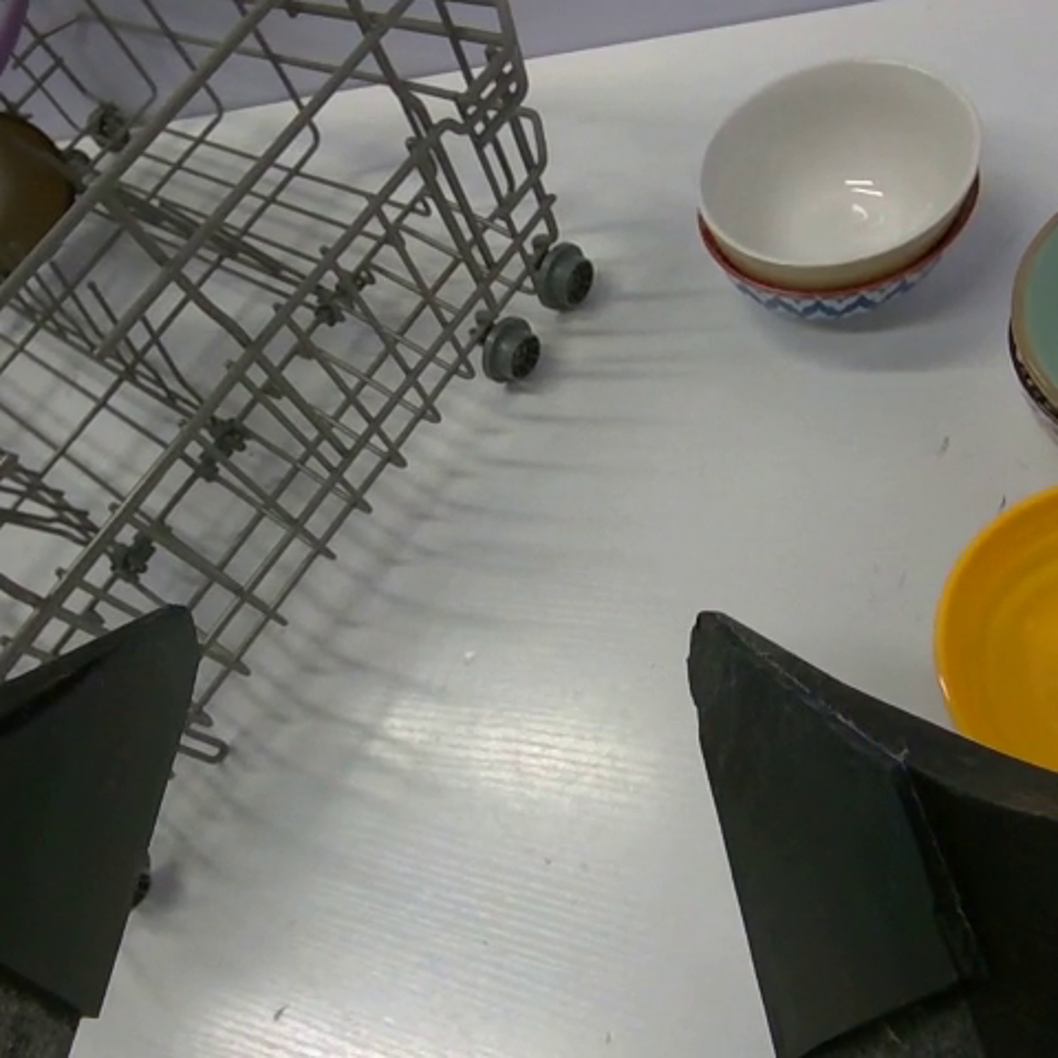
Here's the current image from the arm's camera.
object width the white bowl located at (838, 175) (centimetres):
12
distance camera to the orange-yellow bowl located at (1045, 627) (centimetres):
29
the blue-patterned bowl located at (818, 307) depth from viewpoint (centimetres):
38
